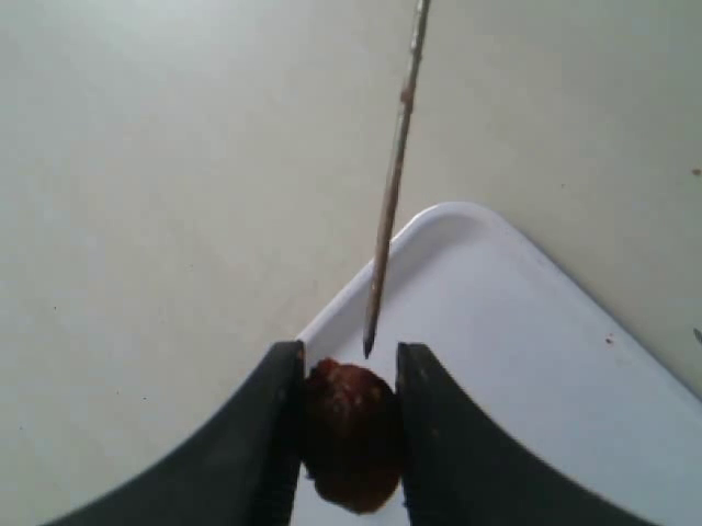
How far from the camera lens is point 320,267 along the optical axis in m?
0.283

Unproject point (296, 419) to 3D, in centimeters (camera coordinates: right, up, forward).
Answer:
(-1.0, -3.5, 10.5)

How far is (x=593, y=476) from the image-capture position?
0.230 metres

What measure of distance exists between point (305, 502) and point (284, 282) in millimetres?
114

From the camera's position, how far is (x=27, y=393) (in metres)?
0.361

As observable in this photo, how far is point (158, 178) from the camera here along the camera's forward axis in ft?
1.068

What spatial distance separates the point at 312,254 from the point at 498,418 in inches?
4.73

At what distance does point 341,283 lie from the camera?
0.278 m

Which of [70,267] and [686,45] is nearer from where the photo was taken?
[686,45]

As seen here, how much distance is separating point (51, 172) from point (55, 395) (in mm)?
145

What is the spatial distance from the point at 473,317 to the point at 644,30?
0.142 m

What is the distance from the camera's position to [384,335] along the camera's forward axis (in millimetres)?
267

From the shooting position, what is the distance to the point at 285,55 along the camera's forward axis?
0.295 m

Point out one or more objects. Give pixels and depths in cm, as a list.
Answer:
- metal skewer (395, 176): 26.8 cm
- white tray (527, 330): 24.2 cm
- pale desk (166, 164): 32.4 cm

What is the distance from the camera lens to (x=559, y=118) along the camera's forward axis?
0.789 ft

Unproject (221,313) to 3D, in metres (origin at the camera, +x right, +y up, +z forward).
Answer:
(-0.072, -0.043, 0.306)

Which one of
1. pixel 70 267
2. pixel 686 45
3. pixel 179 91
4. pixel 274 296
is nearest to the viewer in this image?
pixel 686 45

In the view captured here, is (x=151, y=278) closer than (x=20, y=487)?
Yes
